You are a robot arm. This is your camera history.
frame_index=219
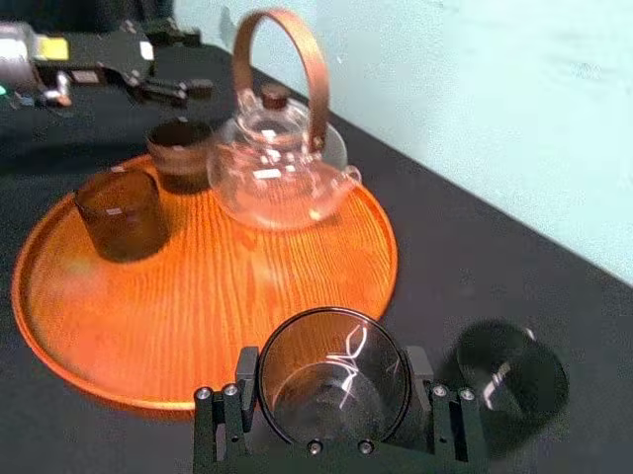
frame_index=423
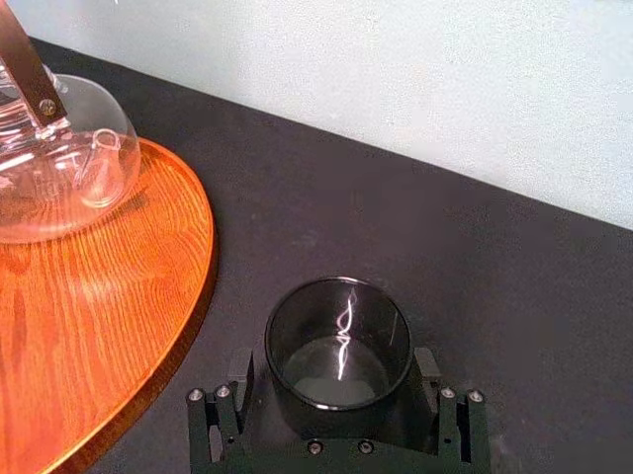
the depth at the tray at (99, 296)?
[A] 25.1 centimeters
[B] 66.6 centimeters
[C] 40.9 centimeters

A

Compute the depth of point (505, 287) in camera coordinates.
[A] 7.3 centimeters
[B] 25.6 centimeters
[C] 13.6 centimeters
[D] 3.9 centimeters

B

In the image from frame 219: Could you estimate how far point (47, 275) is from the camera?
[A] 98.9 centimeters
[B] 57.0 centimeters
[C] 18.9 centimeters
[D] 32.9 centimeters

D

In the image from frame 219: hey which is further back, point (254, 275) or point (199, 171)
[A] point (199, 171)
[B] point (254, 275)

A

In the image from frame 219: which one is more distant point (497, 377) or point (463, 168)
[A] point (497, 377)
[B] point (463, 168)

B

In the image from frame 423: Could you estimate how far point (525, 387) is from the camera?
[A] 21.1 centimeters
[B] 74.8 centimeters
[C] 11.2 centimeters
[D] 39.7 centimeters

A

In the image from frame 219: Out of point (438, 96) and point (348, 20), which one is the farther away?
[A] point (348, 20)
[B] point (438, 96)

A

